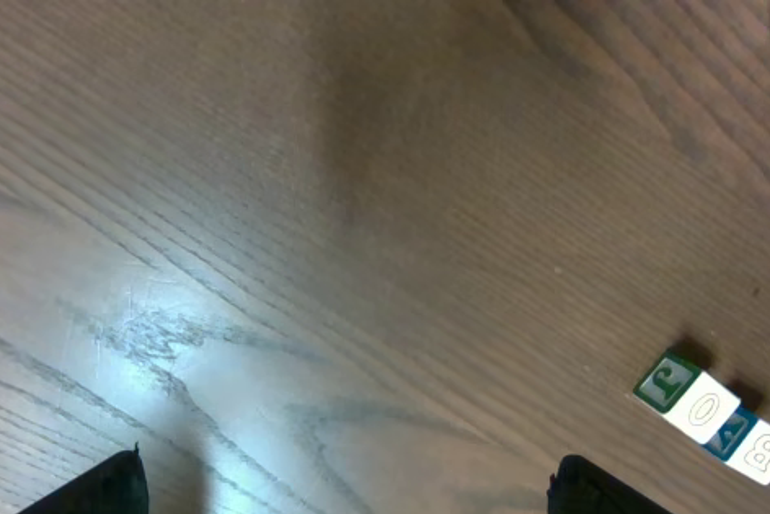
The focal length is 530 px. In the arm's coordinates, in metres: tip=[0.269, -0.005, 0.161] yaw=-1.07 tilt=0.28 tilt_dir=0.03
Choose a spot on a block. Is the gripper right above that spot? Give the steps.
Block: pixel (764, 451)
Going straight down, the gripper lands at: (302, 292)
Gap right in the image ≈ 0.239 m
Gap up in the image ≈ -0.083 m
Image right, in the arm's axes = (cos(yaw), sin(yaw)) = (cos(-1.07), sin(-1.07)) = (0.480, -0.877)
Image up, in the arm's axes = (-sin(yaw), cos(yaw)) = (0.877, 0.480)
Move = gap right × image right + gap up × image up = 0.239 × (0.480, -0.877) + (-0.083) × (0.877, 0.480) = (0.042, -0.249) m
Target = tip + move = (0.269, -0.005) + (0.042, -0.249) = (0.311, -0.254) m
Distance to move = √(0.042² + (-0.249)²) = 0.253 m
Lined up (within 0.02 m)? 0.253 ≥ 0.02, so no
